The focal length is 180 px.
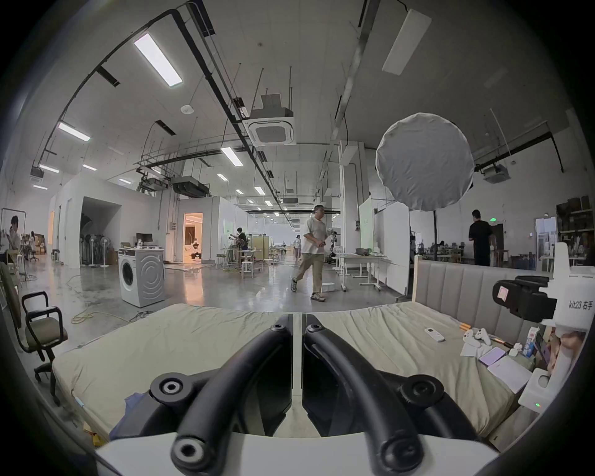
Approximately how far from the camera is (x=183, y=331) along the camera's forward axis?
73.9 cm

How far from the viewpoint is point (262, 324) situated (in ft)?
3.17

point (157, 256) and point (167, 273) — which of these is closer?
point (157, 256)

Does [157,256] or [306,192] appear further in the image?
[306,192]

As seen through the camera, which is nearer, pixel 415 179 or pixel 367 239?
pixel 415 179

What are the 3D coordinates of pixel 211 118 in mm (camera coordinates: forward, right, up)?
(4633, -2948, 4091)

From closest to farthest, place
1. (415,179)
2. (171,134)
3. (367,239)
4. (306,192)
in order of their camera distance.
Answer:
(415,179) < (367,239) < (171,134) < (306,192)

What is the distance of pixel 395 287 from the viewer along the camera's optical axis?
3.06 metres

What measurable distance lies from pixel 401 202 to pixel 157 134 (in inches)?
328.44

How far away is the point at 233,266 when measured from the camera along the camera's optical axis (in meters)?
6.45

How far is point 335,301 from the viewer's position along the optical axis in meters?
2.85

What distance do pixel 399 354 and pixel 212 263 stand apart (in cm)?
754.7

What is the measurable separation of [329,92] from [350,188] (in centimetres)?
360.7

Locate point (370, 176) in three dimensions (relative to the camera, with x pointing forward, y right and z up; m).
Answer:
(7.043, 3.168, 2.719)

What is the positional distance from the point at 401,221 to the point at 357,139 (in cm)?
495.3

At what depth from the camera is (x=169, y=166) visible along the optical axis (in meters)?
6.26

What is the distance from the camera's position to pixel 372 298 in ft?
9.30

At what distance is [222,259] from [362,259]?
5355 millimetres

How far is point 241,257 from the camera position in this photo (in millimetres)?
6311

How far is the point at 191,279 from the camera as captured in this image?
4243mm

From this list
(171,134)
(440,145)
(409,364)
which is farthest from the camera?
(171,134)

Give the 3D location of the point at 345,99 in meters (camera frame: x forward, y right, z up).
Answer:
(3.106, 1.086, 3.181)

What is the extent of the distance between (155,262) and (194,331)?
208.3 centimetres
